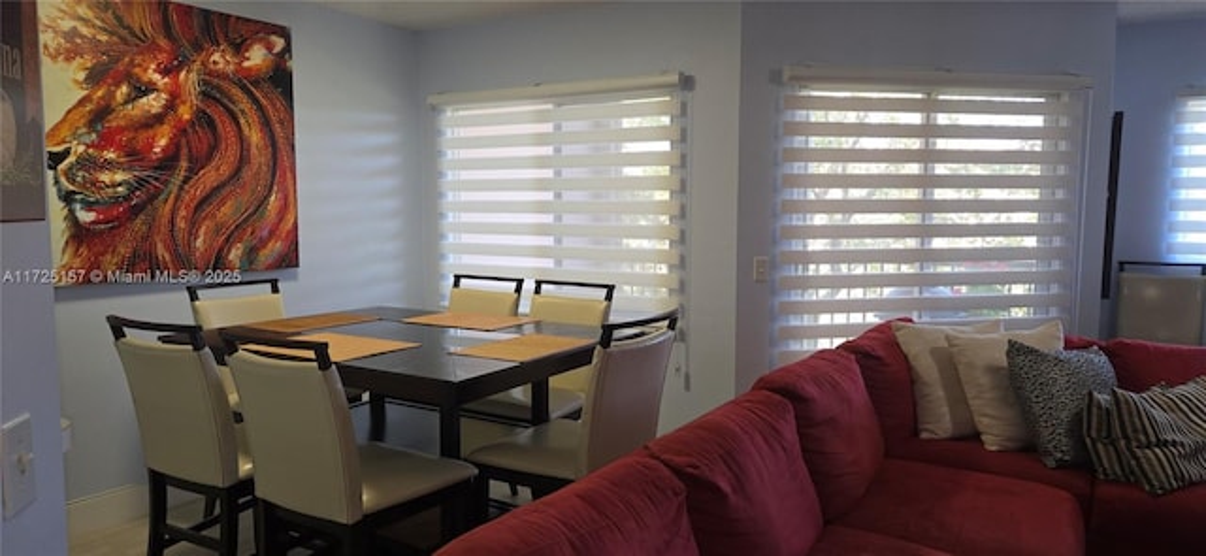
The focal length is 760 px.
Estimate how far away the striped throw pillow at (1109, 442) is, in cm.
236.9
